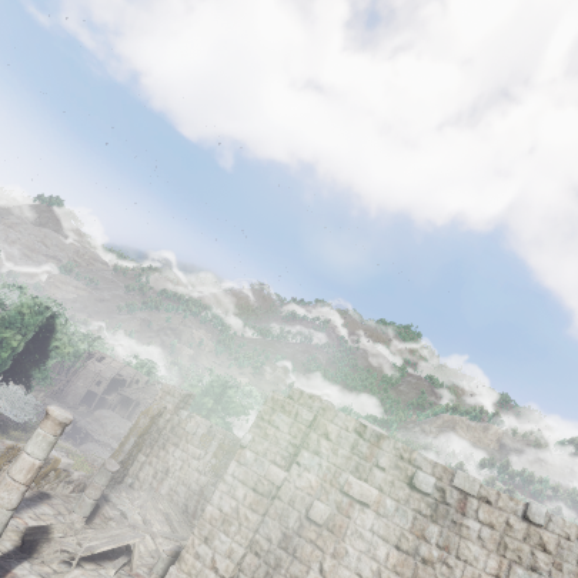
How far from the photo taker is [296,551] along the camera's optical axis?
32.8 ft

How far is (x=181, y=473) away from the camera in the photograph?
2170 cm

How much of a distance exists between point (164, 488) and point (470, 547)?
52.8 ft

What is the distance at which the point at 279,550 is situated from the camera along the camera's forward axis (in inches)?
398

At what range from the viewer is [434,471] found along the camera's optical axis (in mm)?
9919

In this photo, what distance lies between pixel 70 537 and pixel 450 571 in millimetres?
11443

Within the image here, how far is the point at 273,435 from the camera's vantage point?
10.9m

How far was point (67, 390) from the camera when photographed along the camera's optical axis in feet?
260

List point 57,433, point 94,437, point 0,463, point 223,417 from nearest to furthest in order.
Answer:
1. point 57,433
2. point 0,463
3. point 94,437
4. point 223,417

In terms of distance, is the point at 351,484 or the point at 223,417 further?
the point at 223,417

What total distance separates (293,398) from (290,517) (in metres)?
2.68

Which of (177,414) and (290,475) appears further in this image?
(177,414)

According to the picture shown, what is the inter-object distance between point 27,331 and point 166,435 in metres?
15.1

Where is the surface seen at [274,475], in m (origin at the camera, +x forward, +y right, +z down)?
(10.47, -0.27, 4.32)

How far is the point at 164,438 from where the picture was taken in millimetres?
22712

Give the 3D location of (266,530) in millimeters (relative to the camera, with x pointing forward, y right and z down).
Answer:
(10377, -458, 5508)

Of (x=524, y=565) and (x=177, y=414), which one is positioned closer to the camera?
(x=524, y=565)

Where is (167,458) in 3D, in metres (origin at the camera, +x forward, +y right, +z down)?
(22.21, -5.61, 8.15)

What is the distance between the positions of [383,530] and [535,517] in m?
3.16

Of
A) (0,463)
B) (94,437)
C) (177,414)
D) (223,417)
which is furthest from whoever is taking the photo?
(223,417)

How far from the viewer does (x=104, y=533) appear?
15.3 meters

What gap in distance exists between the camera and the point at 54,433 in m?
9.84

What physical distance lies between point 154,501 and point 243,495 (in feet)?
40.2
